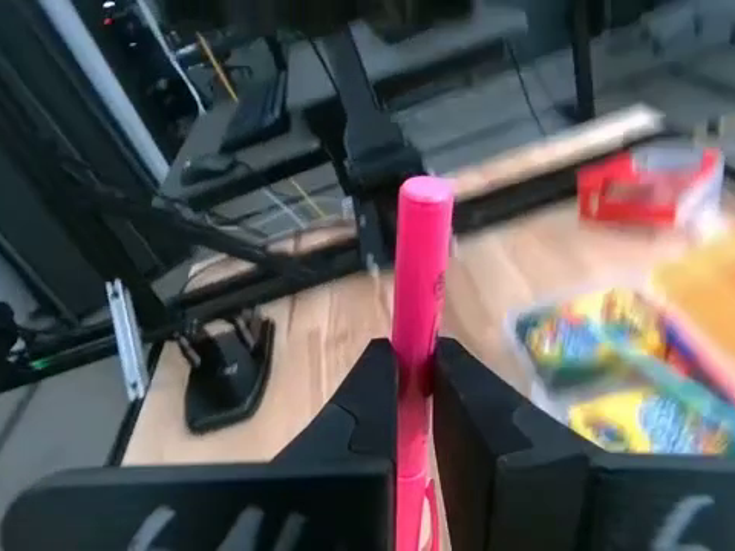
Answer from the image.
the surface at (653, 187) observed depth:
514mm
distance the surface at (345, 205) to the surface at (6, 314):
514mm
3D dist the surface at (567, 153) to the surface at (106, 143):
3042mm
deeper of the surface at (6, 314) and the surface at (106, 143):
the surface at (106, 143)
